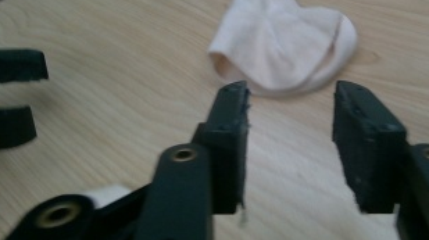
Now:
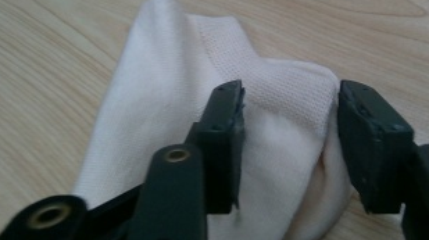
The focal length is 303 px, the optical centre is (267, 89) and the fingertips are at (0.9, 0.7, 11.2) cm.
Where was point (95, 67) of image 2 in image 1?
[206, 22]
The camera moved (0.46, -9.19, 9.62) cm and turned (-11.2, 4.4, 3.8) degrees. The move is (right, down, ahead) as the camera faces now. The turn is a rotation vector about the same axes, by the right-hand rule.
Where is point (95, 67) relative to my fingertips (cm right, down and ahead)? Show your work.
Match in image 1: (206, 22)
Lens distortion: small
Without the rotation = (206, 22) rotated by (11.2, -4.4, -3.8) degrees = (170, -40)
Disparity in y = -40 - 67 = -107 px
Pixels from centre = -40 - 89 = -129 px
Depth = (focal length · move down - pixels from centre · move ahead) / disparity = (303 · (-9.19) - (-129) · 9.62) / (-107) = (-2784.57 - (-1240.98)) / (-107) = -1543.59 / (-107) = 14.4 cm
Right of the camera = (x - centre x) · depth / focal length = (95 - 267) · 14.4 / 303 = -8.2 cm
Down from the camera = (y - centre y) · depth / focal length = (67 - 89) · 14.4 / 303 = -1.0 cm
Offset = (right, down, depth) - fingertips = (-8.2, -1.0, 14.4) - (0.9, 0.7, 11.2) = (-9.1, -1.7, 3.2) cm
Would closing now pinch that exact spot? no
